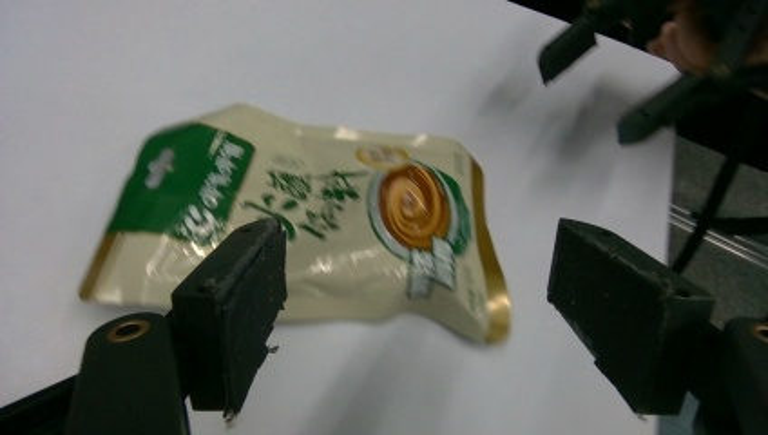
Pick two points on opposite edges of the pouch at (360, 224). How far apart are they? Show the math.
Physical size ≈ 17.8 cm
Edge pixels: (121, 199), (490, 238)
Apparent size = sqrt((490 - 121)^2 + (238 - 199)^2) = 371 px
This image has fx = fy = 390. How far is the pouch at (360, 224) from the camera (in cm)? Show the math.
Depth = focal length * physical size / apparent size = 390 * 17.8 / 371 = 18.7 cm
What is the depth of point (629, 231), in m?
0.24
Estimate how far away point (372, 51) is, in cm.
30.8
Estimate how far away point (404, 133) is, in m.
0.26
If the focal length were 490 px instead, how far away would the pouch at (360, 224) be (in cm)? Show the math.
Depth = focal length * physical size / apparent size = 490 * 17.8 / 371 = 23.5 cm
